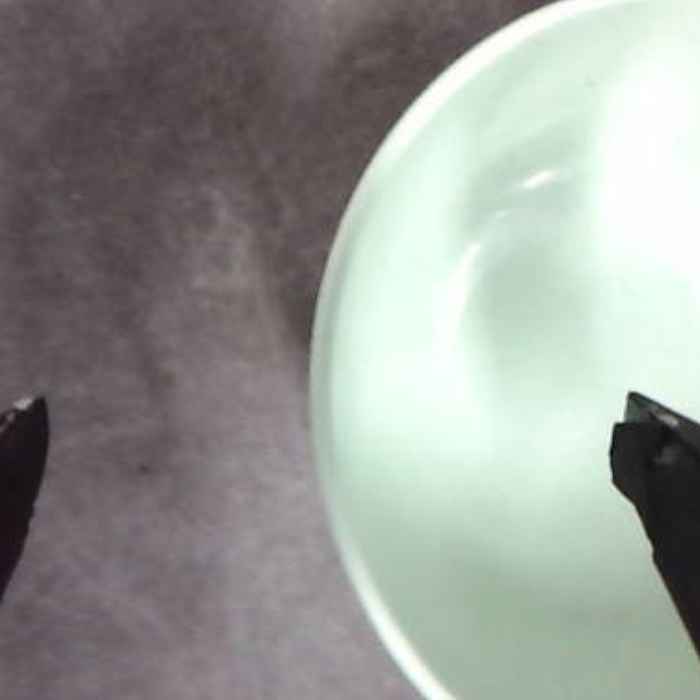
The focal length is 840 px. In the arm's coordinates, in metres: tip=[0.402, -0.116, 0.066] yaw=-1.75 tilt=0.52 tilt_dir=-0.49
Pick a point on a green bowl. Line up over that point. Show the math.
Green bowl: at (622, 347)
Going straight down, the gripper lands at: (333, 424)
Error right in the picture ≈ 0.078 m
Error up in the picture ≈ 0.013 m
Picture right, in the arm's axes = (cos(yaw), sin(yaw)) = (cos(-1.75), sin(-1.75)) = (-0.178, -0.984)
Picture up, in the arm's axes = (-sin(yaw), cos(yaw)) = (0.984, -0.178)
Move = error right × picture right + error up × picture up = 0.078 × (-0.178, -0.984) + 0.013 × (0.984, -0.178) = (-0.001, -0.079) m
Goal = tip + move = (0.402, -0.116) + (-0.001, -0.079) = (0.401, -0.195) m
Distance to move = √((-0.001)² + (-0.079)²) = 0.079 m
Lined up already (within 0.02 m)? 0.079 ≥ 0.02, so no
